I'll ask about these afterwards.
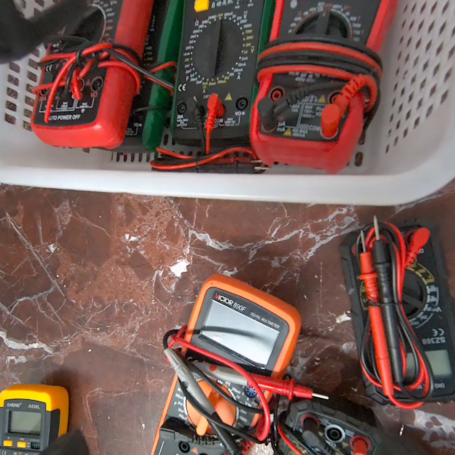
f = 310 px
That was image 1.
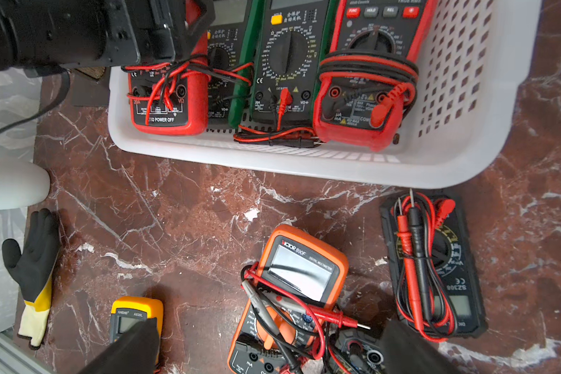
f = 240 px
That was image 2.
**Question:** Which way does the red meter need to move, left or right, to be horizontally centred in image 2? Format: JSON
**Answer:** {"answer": "left"}

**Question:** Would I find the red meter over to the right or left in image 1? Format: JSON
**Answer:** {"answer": "right"}

